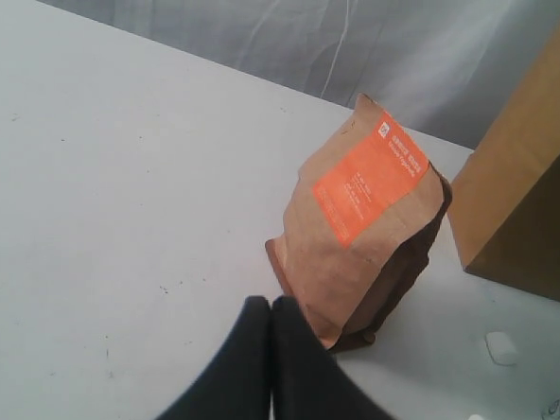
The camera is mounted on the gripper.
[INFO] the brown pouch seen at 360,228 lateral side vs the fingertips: right
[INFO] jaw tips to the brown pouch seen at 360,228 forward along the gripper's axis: 203 millimetres
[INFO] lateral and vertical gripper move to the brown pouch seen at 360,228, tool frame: 66 millimetres to the right and 59 millimetres down
